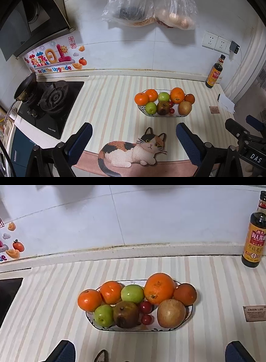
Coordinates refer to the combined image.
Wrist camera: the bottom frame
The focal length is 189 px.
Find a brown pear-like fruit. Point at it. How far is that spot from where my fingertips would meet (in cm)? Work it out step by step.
Where the fingertips would meet: pixel (150, 341), depth ~ 12.9 cm
Brown pear-like fruit: pixel (171, 312), depth ~ 39.3 cm
Ahead = object depth - fingertip depth = 39.3 - 12.9 = 26.4 cm
Right of the fingertips ~ 4.5 cm
Down from the fingertips ~ 1.3 cm
Distance = sqrt(ahead**2 + right**2 + down**2) = sqrt(26.4**2 + 4.5**2 + 1.3**2) = 26.8 cm
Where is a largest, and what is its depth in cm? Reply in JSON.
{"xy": [159, 288], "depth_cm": 43.4}
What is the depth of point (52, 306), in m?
0.538
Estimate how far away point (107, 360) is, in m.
0.415
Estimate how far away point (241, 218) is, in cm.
49.0
